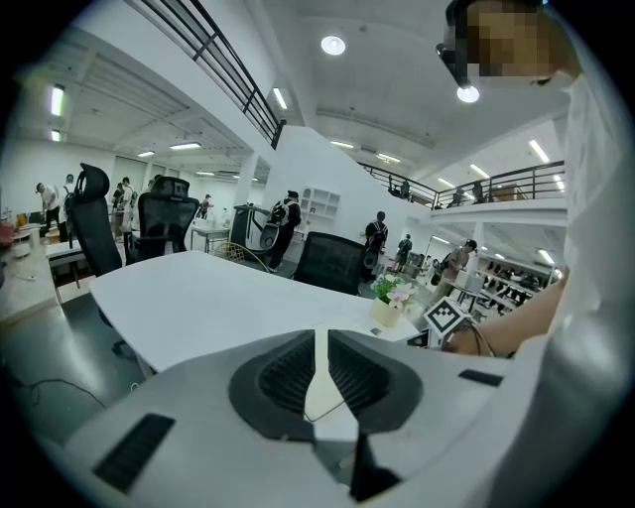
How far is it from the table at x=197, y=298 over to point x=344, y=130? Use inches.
324in
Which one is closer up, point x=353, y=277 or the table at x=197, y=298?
The table at x=197, y=298
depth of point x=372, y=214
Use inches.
147in
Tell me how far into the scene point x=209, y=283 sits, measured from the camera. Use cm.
49cm
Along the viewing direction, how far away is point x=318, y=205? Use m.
3.74m
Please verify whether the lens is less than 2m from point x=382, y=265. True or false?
False
